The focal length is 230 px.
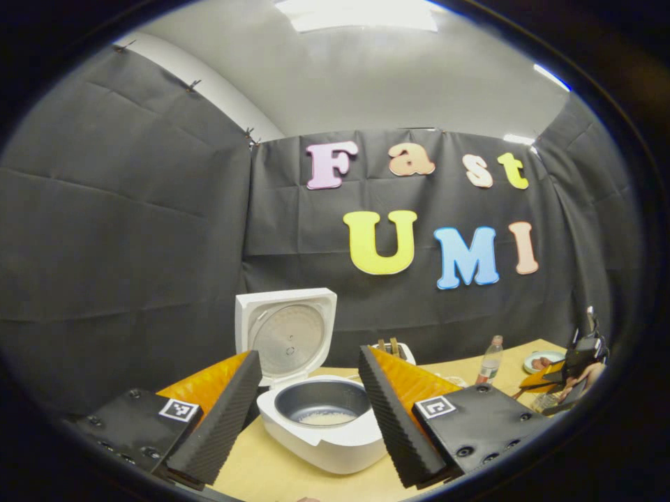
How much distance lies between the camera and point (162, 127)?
57.4 cm

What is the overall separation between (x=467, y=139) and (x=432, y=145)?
0.981ft

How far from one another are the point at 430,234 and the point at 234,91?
2.856 metres

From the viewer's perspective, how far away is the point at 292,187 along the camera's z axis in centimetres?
116.9

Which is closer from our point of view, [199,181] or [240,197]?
[199,181]

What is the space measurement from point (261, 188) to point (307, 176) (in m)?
0.285

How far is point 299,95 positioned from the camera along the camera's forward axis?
6.975 ft

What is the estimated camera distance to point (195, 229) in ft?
2.625

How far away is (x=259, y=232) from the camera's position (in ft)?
3.665

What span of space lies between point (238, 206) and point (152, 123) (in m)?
0.696

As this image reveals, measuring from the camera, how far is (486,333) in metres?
0.833

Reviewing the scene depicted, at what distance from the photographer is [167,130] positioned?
0.603 metres

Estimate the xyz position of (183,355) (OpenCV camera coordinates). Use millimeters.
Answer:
(-565, 462, 615)

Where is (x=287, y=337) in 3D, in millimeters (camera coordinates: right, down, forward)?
(-106, 225, 468)

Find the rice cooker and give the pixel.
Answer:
[319, 417]

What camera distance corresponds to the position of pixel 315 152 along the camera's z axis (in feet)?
3.992

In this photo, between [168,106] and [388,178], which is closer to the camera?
[168,106]
